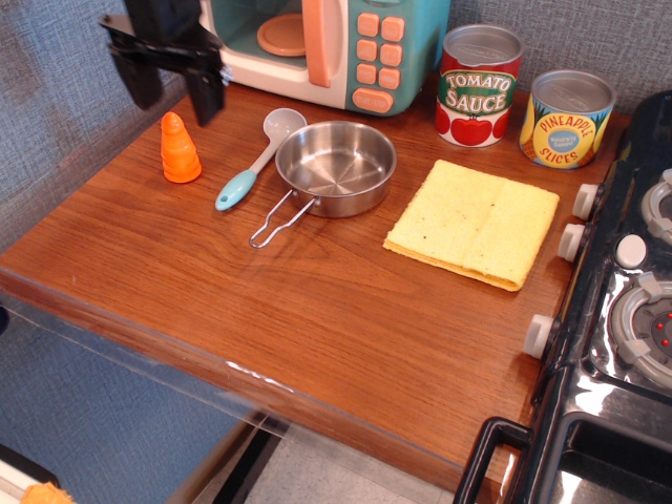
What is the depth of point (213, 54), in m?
0.43
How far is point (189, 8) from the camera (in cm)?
44.1
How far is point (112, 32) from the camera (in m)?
0.46
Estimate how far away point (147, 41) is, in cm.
43.4
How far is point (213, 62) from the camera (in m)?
0.43
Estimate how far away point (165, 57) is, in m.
0.45
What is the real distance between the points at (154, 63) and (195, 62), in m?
0.04
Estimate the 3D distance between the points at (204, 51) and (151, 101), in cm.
9.2
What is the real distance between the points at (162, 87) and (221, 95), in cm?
6.2
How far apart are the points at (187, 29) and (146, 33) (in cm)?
2.8
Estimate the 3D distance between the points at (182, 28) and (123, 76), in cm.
6.4
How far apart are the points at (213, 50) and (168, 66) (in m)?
0.05
